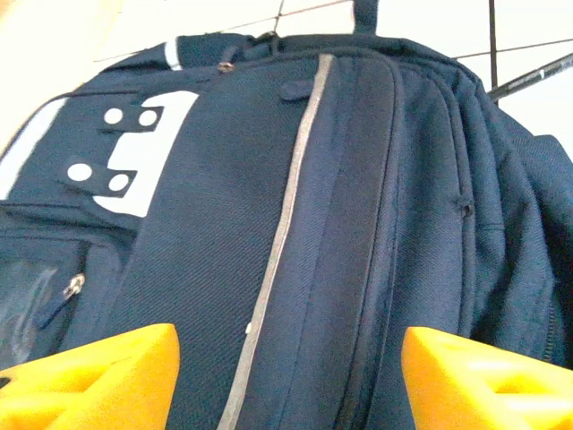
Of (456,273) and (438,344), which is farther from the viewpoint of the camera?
(456,273)

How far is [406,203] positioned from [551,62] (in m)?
0.18

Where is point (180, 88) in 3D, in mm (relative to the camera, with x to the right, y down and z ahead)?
(-86, -106, 290)

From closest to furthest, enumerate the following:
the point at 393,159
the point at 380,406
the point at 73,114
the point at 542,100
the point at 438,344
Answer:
the point at 438,344 < the point at 380,406 < the point at 393,159 < the point at 542,100 < the point at 73,114

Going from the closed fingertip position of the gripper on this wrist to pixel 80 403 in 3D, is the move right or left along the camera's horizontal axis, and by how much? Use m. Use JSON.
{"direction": "left", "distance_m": 0.035}

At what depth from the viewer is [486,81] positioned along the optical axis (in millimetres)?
252

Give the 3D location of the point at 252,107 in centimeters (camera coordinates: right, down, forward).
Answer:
(-2.1, -7.3, 23.7)

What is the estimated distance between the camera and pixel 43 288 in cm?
24.9

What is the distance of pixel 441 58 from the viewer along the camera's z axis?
20.3 cm

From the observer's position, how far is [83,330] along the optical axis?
221 millimetres

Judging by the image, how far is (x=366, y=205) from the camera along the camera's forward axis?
15.7 centimetres

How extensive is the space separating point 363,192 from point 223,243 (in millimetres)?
80

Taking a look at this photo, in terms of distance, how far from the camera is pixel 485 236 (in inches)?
5.91

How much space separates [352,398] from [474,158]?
121 mm

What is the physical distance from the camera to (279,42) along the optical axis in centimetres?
27.3

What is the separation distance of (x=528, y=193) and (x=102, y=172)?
0.898ft

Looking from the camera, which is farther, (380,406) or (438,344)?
(380,406)

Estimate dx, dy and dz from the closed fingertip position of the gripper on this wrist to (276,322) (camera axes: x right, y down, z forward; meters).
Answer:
(-0.005, 0.010, 0.054)

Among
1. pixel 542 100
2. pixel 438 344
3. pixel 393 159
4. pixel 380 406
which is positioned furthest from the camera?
pixel 542 100

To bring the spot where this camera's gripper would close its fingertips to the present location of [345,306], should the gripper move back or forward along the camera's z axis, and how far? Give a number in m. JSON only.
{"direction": "forward", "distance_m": 0.048}

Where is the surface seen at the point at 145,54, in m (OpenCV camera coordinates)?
(-0.132, -0.154, 0.332)

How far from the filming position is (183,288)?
0.19m

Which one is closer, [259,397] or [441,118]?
[259,397]

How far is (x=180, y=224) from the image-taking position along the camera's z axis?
211 mm

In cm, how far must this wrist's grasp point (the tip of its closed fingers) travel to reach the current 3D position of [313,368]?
5.1

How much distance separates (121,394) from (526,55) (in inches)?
12.18

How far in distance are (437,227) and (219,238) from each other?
110mm
